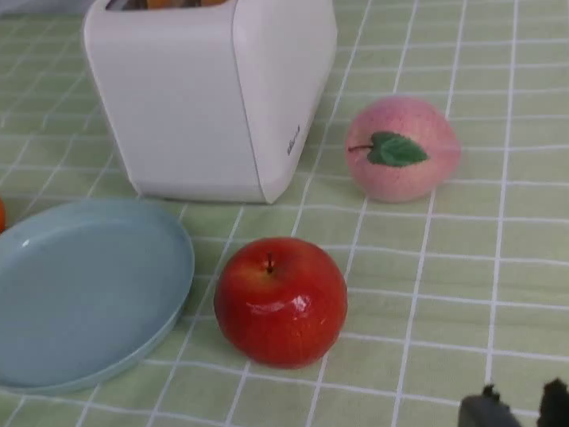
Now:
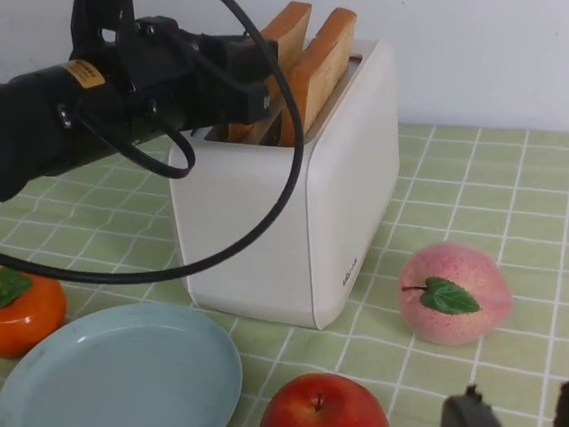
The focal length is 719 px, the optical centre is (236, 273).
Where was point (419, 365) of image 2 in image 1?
[373, 225]
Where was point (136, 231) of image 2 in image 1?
[73, 132]
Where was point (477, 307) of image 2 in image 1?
[424, 156]
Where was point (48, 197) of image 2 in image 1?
out of view
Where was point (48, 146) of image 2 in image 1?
moved
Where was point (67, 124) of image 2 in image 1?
moved
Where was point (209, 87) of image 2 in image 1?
moved
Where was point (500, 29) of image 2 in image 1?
out of view
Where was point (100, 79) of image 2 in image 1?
moved
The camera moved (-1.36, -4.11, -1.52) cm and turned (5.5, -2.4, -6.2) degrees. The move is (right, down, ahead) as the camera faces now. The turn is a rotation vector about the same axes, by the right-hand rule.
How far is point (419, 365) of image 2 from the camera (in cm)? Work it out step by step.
Match in image 1: (373, 225)
Lens distortion: small
Without the rotation = (373, 225) rotated by (-5.5, 2.4, 6.2) degrees = (405, 311)
Shift in y = 311 - 365 = -54 px
Pixels from centre = 311 - 273 = 38 px
Depth = (focal length · move down - pixels from centre · move ahead) / shift = (719 · (-4.11) - 38 · (-1.52)) / (-54) = (-2955.09 - (-57.76)) / (-54) = -2897.33 / (-54) = 53.7 cm
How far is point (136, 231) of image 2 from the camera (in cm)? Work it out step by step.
Match in image 1: (73, 132)
Lens distortion: small
Without the rotation = (73, 132) rotated by (-5.5, 2.4, 6.2) degrees = (119, 189)
Shift in y = 189 - 231 = -42 px
Pixels from centre = 189 - 273 = -84 px
Depth = (focal length · move down - pixels from centre · move ahead) / shift = (719 · (-4.11) - (-84) · (-1.52)) / (-42) = (-2955.09 - 127.68) / (-42) = -3082.77 / (-42) = 73.4 cm
